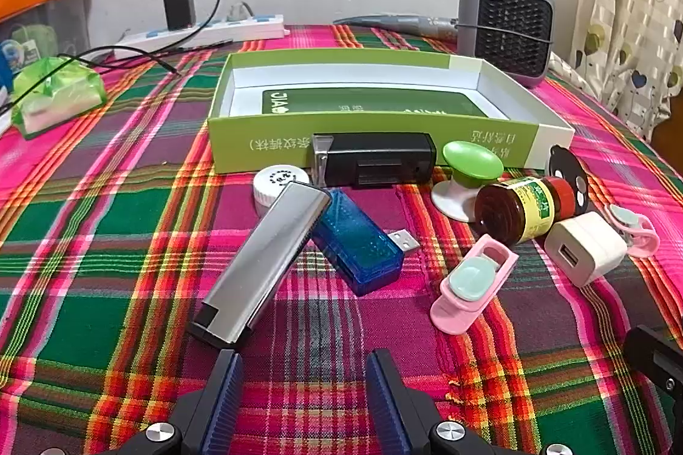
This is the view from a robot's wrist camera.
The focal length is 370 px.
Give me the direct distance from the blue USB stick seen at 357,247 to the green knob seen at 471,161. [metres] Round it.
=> 0.08
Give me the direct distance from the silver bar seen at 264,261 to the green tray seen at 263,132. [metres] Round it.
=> 0.09
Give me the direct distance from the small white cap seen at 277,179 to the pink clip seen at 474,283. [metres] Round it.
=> 0.10
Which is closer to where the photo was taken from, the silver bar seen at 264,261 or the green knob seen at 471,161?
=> silver bar
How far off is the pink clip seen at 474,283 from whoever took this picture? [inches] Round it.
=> 5
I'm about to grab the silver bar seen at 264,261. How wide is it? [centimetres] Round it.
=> 2
